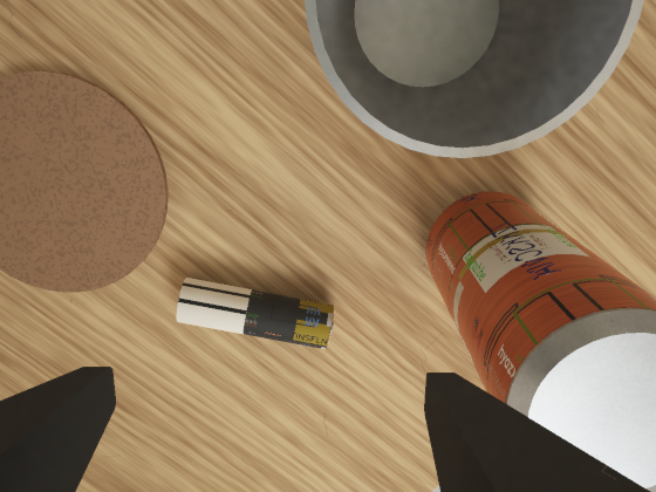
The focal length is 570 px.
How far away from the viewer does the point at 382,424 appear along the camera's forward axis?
0.296 meters

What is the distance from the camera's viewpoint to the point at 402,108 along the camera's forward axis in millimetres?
198

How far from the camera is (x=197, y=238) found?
0.870 feet

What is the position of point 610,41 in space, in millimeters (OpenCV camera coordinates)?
(79, -57, 162)

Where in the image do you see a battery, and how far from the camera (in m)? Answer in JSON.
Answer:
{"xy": [254, 313], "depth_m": 0.255}

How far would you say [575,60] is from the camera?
174mm

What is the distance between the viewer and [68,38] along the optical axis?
238mm

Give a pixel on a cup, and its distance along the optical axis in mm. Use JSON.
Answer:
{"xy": [470, 49], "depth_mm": 236}

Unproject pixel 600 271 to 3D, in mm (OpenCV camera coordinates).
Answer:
(75, 7, 158)

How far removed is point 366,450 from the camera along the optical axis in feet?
0.986

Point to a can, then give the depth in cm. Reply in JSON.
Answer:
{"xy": [565, 335], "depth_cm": 13.5}

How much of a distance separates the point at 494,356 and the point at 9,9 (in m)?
0.233

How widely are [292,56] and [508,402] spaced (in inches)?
6.51

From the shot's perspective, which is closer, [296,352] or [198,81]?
[198,81]

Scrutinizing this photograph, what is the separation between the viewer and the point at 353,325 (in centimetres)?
27.8

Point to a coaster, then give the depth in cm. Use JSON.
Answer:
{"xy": [54, 180], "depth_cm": 25.3}

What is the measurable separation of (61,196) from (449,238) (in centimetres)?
17.2

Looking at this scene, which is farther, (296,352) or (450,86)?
(296,352)

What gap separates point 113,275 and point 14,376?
0.082 metres

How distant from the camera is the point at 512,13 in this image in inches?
8.67
